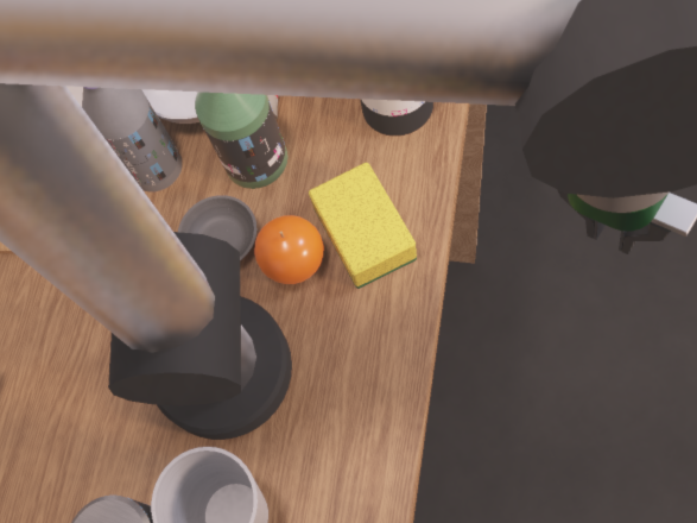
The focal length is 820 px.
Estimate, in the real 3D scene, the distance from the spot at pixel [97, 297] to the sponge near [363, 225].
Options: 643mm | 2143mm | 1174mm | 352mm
352mm
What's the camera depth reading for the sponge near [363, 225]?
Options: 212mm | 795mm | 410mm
795mm
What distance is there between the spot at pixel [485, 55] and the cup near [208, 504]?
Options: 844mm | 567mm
567mm
